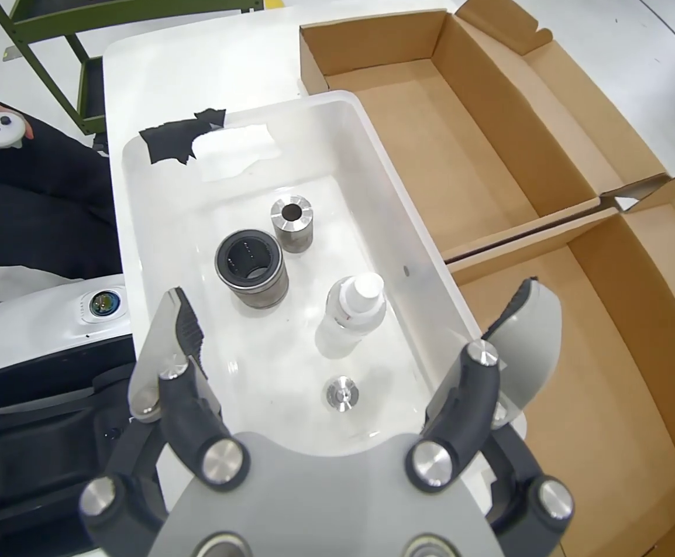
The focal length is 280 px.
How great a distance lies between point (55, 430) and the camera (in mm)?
474

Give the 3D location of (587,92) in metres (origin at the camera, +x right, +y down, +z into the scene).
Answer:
(0.395, -0.294, 0.394)

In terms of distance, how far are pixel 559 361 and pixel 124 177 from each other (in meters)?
0.423

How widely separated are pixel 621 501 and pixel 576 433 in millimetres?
78

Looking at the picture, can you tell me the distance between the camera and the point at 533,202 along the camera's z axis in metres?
0.322

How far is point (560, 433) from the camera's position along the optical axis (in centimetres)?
25.0

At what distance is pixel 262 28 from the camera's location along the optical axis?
0.397 metres

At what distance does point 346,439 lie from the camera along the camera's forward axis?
24.3cm

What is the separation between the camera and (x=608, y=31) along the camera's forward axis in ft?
5.406

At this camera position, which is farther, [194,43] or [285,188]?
[194,43]

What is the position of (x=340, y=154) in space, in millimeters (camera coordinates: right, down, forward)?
(1, -131, 290)

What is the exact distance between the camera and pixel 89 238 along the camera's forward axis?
1.685ft

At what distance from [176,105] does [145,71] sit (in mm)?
89

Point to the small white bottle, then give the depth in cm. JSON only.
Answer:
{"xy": [353, 315], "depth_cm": 15.7}

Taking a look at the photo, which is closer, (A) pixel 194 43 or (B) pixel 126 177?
(B) pixel 126 177

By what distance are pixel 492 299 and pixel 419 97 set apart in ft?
0.944

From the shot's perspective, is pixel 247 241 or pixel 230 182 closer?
pixel 247 241

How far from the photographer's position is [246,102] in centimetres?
34.9
